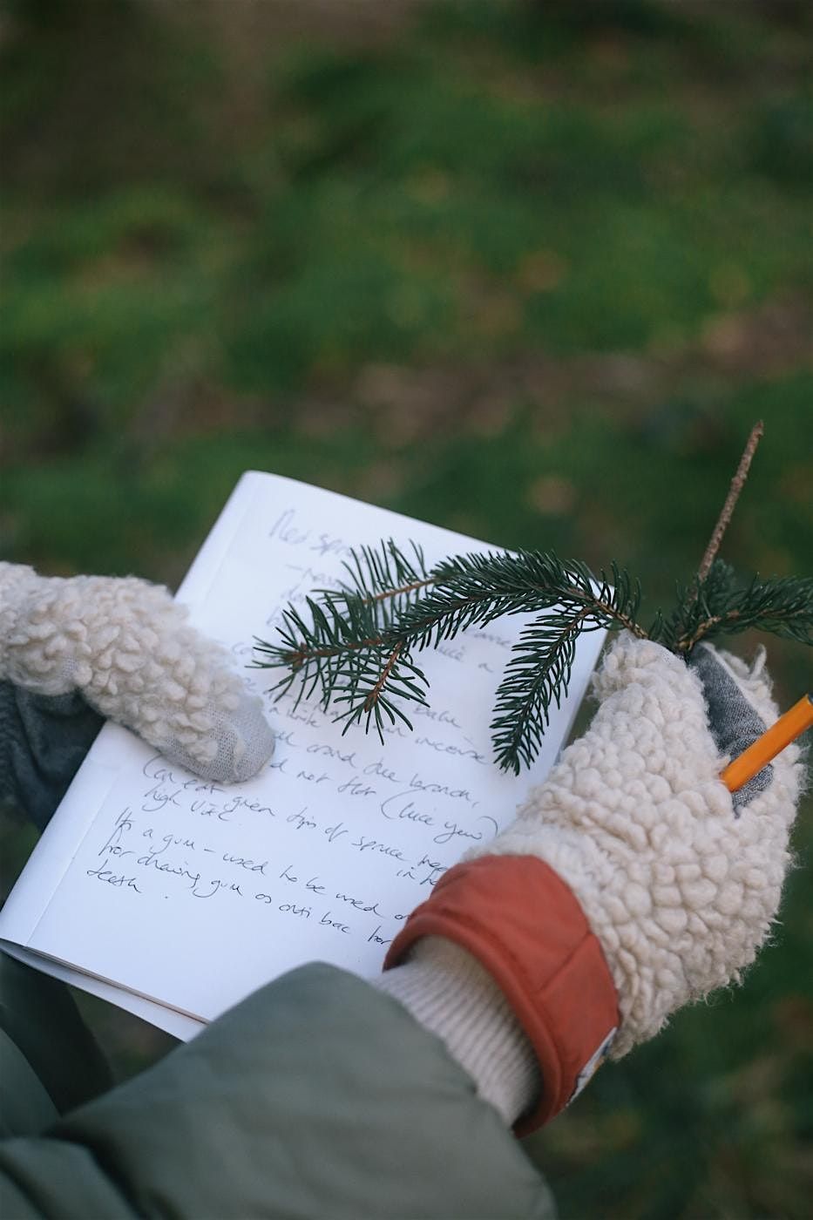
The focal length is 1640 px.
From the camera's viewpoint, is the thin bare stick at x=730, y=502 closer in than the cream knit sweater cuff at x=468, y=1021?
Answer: no
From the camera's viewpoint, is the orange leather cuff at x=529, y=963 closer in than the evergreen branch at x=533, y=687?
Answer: yes
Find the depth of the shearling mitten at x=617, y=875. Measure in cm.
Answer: around 65.7 centimetres
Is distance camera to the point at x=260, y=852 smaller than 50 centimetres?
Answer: no
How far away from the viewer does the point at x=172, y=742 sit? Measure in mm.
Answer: around 744 millimetres
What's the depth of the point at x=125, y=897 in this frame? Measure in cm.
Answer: around 72.8 centimetres
